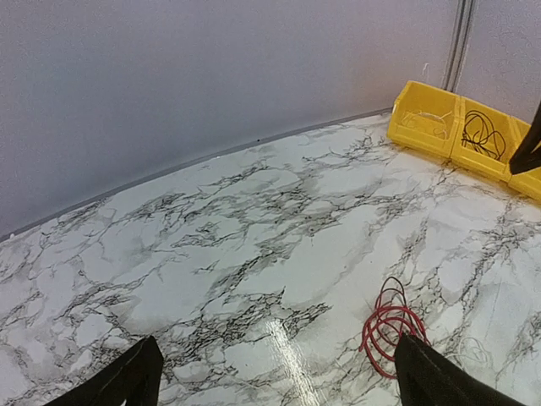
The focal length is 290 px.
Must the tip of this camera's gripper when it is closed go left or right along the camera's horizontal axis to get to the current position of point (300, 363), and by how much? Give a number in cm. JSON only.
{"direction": "right", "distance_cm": 2.4}

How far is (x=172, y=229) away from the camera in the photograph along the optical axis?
0.386 m

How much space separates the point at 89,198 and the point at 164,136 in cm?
19.1

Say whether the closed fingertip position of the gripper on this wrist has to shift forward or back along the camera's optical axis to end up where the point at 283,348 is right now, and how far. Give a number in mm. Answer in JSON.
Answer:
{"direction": "forward", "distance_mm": 177}

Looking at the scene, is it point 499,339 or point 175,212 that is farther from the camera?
point 175,212

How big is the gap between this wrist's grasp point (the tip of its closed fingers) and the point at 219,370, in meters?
0.205

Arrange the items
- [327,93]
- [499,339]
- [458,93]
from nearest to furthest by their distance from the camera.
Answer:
[499,339], [327,93], [458,93]

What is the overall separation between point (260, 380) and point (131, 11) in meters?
0.483

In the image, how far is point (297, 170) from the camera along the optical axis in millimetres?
455

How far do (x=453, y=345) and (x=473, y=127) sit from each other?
1.540 feet

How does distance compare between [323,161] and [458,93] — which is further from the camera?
[458,93]

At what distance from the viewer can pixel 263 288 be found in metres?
0.319

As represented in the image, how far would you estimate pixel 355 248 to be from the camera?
1.143 feet

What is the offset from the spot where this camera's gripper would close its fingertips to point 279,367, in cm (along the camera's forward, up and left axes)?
(16.3, -10.6, -0.3)

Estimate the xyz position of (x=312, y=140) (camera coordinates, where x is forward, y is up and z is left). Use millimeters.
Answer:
(511, 124, -67)

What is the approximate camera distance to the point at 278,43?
1.382ft

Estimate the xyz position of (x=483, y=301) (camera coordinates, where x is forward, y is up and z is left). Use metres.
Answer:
(0.276, -0.115, -0.256)

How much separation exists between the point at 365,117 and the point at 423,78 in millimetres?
224

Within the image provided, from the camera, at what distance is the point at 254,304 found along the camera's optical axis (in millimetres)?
306

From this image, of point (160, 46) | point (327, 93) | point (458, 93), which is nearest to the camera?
point (160, 46)

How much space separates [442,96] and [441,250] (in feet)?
1.185

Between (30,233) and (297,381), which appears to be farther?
(30,233)

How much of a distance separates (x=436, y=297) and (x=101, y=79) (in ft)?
1.777

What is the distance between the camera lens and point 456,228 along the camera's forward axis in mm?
354

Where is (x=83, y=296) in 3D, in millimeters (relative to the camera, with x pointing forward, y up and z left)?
(314, -119, 261)

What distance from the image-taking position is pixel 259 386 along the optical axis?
9.55 inches

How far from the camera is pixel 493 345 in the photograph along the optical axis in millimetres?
237
